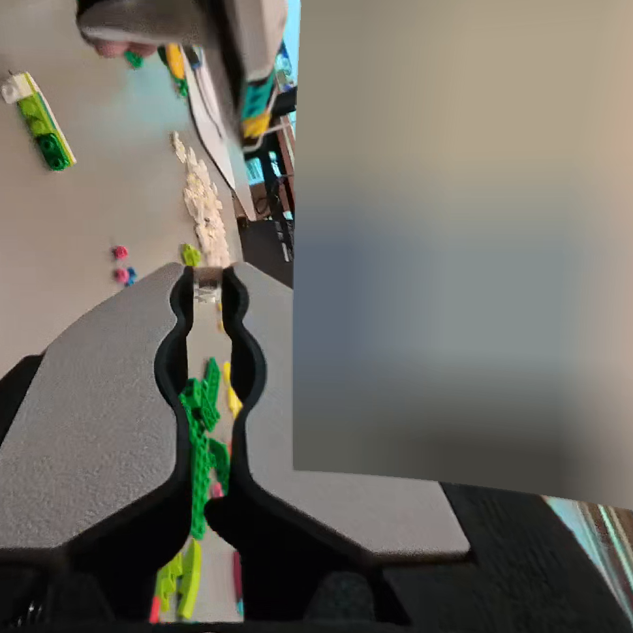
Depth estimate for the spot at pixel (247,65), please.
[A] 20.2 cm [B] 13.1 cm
B
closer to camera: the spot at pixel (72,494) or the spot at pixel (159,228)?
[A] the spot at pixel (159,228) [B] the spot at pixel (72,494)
B
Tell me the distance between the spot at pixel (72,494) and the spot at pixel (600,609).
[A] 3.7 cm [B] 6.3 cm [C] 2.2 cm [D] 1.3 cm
B
